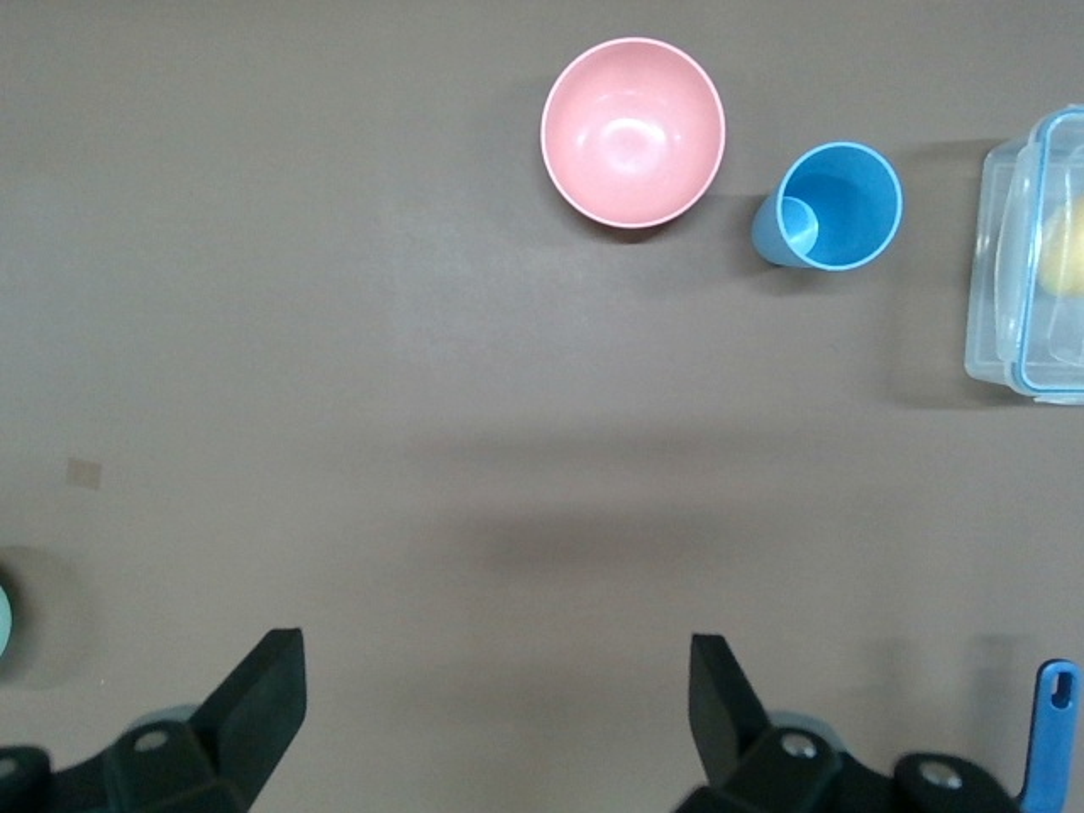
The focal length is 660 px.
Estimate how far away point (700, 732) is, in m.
0.137
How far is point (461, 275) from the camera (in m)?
0.541
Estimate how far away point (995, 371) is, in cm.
50.7
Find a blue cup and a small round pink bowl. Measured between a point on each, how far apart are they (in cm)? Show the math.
Blue cup: at (834, 212), depth ≈ 50.1 cm
Small round pink bowl: at (634, 122), depth ≈ 51.1 cm
Offset across the image ≈ 16.9 cm
Depth offset = 51.1 − 50.1 = 1.0 cm
Distance = √(offset across the image² + depth offset²) = √(16.9² + 1.0²) = 16.9 cm
